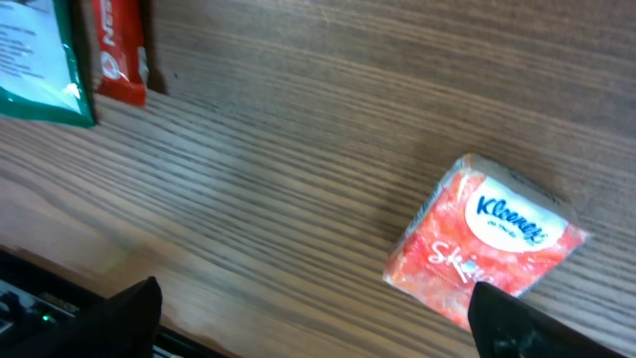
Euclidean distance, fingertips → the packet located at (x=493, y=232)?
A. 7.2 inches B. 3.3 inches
B.

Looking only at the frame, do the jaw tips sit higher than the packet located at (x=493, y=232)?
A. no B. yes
A.

